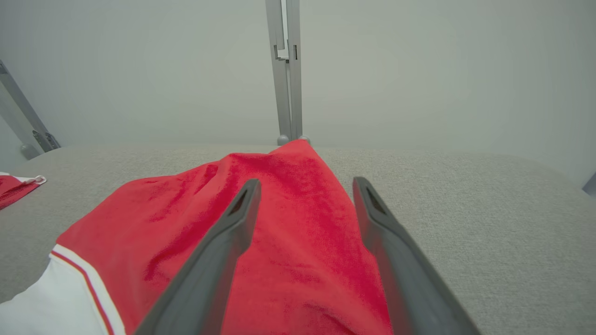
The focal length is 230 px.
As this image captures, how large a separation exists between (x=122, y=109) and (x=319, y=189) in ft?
2.823

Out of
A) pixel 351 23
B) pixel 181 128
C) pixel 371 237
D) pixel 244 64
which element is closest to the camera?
pixel 371 237

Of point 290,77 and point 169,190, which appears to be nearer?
point 169,190

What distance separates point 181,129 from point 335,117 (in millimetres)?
527

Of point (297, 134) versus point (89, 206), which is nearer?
point (89, 206)

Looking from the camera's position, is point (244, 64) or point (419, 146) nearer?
point (244, 64)

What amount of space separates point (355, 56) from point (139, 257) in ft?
1.990

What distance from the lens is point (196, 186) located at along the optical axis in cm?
28.3

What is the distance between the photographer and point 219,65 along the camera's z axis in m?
0.651

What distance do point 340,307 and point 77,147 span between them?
0.637 metres

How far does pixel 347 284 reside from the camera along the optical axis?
184mm

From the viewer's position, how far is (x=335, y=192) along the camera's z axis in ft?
0.772

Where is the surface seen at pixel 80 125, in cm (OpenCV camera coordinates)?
(-83.4, -15.9, 85.2)

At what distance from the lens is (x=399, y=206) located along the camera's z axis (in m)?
0.294

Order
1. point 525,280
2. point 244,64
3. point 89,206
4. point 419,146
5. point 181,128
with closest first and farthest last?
point 525,280, point 89,206, point 244,64, point 419,146, point 181,128

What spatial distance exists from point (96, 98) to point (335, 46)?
819 mm

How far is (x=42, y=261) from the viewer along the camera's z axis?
24.7cm

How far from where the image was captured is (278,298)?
17.0cm

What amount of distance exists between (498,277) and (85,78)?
111.0 cm

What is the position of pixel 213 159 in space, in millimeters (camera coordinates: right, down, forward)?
(-150, -13, 409)

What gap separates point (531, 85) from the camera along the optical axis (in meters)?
0.560

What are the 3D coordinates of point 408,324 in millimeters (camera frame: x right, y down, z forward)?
(28, 41, 58)

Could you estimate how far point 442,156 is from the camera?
15.81 inches
